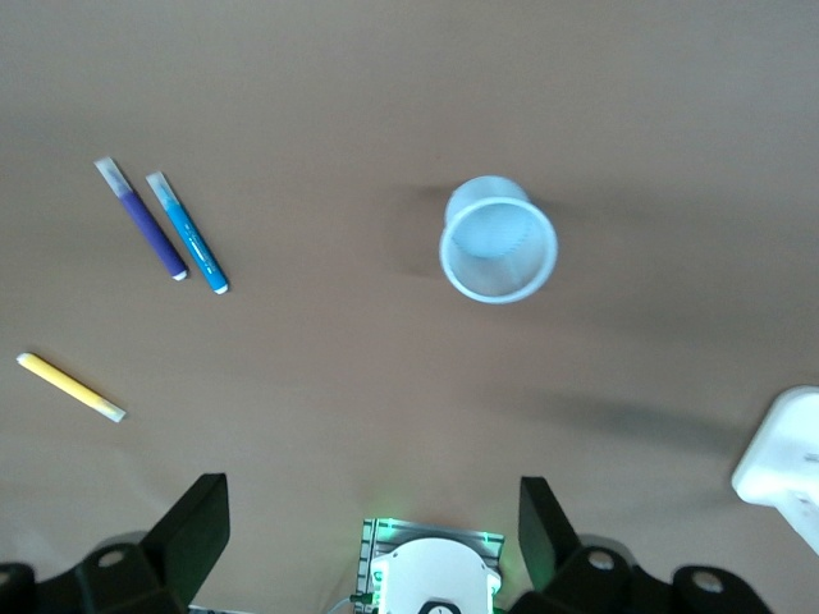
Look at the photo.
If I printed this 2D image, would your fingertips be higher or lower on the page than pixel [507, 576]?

higher

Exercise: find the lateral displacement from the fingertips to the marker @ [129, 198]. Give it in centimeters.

26.3 cm left

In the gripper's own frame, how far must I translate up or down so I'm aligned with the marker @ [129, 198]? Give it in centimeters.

13.0 cm up

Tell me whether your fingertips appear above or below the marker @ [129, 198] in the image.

below

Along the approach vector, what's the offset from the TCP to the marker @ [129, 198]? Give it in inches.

~13.3 in

